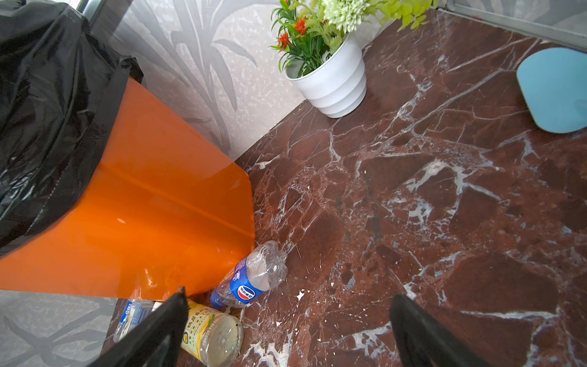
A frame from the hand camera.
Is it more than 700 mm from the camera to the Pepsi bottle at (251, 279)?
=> no
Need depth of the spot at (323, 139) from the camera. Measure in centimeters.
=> 41.1 cm
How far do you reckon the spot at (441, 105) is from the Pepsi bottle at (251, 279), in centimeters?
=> 35.8 cm
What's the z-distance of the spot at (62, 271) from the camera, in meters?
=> 0.270 m
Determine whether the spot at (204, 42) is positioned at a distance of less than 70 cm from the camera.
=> yes
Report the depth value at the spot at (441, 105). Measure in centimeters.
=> 28.9 cm
